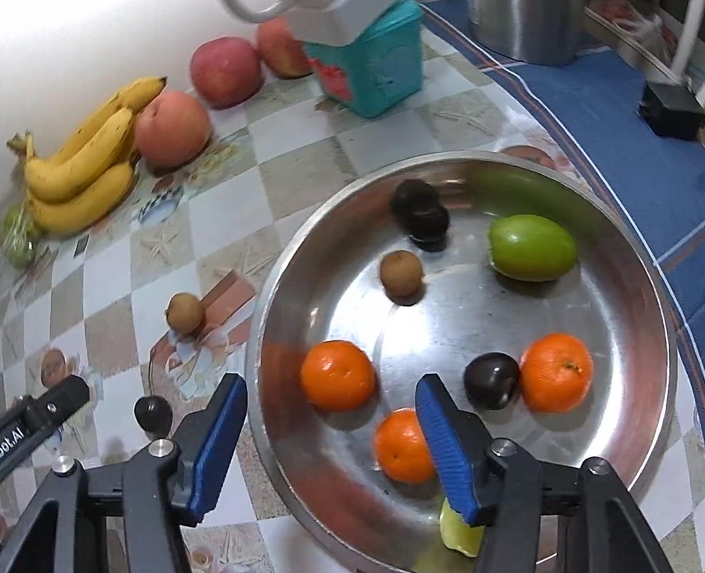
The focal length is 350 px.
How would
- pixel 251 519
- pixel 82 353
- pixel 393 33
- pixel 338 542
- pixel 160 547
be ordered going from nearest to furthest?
pixel 160 547 < pixel 338 542 < pixel 251 519 < pixel 393 33 < pixel 82 353

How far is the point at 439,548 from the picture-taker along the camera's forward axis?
13.1 centimetres

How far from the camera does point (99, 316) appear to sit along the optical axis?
0.775 feet

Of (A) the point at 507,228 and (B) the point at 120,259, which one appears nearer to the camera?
(A) the point at 507,228

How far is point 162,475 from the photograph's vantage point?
0.059 m

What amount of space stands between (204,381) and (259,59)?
295 millimetres

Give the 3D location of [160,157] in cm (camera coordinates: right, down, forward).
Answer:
(-16.6, -11.4, 25.4)

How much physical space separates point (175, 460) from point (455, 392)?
0.145 m

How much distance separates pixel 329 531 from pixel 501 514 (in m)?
0.109

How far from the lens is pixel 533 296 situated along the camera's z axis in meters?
0.182

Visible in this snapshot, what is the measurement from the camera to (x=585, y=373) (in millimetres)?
132

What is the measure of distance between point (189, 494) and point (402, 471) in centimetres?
10.8

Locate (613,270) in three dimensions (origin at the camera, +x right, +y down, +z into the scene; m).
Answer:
(0.153, -0.010, 0.160)

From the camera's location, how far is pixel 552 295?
0.180 metres

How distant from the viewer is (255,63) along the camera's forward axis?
0.274 meters

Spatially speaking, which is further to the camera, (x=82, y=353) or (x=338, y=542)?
(x=82, y=353)

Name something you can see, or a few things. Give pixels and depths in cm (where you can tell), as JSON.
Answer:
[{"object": "basin", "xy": [657, 355]}, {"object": "cherry", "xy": [154, 412], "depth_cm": 18.1}]

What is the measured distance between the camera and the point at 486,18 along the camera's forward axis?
0.245 meters
